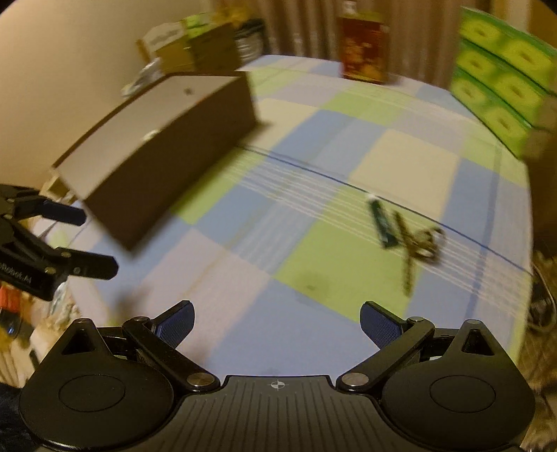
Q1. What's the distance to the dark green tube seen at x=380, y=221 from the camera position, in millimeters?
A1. 325 millimeters.

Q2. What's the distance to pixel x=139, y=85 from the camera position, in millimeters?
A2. 1068 millimeters.

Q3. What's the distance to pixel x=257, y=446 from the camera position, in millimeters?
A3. 35 millimeters.

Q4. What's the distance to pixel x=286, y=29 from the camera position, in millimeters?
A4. 1453 millimeters.

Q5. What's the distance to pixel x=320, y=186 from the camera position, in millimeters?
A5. 384 millimeters.

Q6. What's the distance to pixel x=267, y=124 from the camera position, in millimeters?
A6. 506 millimeters.

